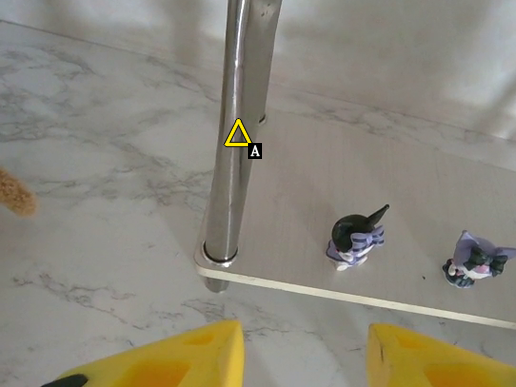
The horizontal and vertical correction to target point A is 3 centimetres left and 2 centimetres up.
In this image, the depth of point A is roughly 18 centimetres.
